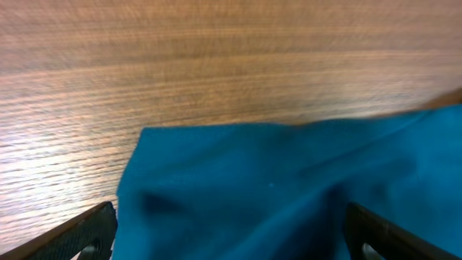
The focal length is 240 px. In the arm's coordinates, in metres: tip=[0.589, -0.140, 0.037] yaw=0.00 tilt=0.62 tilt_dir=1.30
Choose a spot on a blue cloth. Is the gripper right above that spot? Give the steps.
Blue cloth: at (236, 191)
Spot straight below the gripper: (216, 197)
Error right in the picture ≈ 0.012 m
Error up in the picture ≈ 0.003 m
Picture right, in the arm's axes = (cos(yaw), sin(yaw)) = (cos(0.00), sin(0.00)) = (1.000, 0.000)
Picture up, in the arm's axes = (-sin(yaw), cos(yaw)) = (0.000, 1.000)
Move = error right × picture right + error up × picture up = 0.012 × (1.000, 0.000) + 0.003 × (0.000, 1.000) = (0.012, 0.003) m
Goal = tip + move = (0.589, -0.140) + (0.012, 0.003) = (0.601, -0.137) m
Distance to move = √(0.012² + 0.003²) = 0.012 m
Lined up (within 0.02 m)? 0.012 < 0.02, so yes
